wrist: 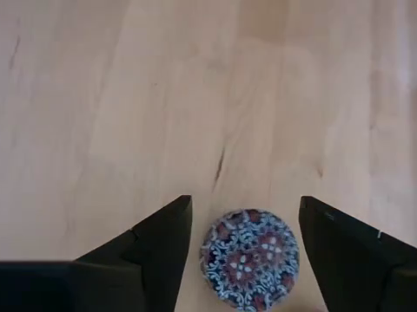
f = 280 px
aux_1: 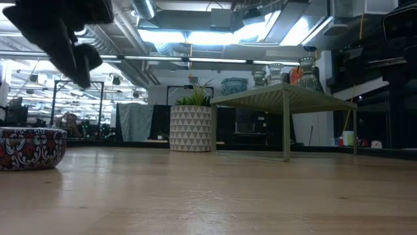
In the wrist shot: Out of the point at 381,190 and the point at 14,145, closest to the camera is the point at 14,145.
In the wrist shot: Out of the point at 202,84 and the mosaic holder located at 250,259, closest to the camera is the mosaic holder located at 250,259.
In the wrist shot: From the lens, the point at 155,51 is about 23.6 cm away.
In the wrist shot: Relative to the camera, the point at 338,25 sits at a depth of 28.4 cm.
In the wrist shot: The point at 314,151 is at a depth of 24.5 cm.
